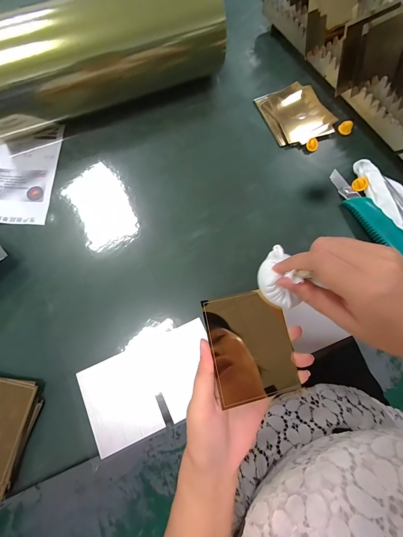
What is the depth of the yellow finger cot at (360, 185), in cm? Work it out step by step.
Endpoints: (351, 184), (368, 184)
True size: about 2.6 cm
Size in pixels = 368 - 351 = 17 px
Focal length: about 240 px
Depth = focal length * true size / size in pixels = 240 * 2.6 / 17 = 36.7 cm
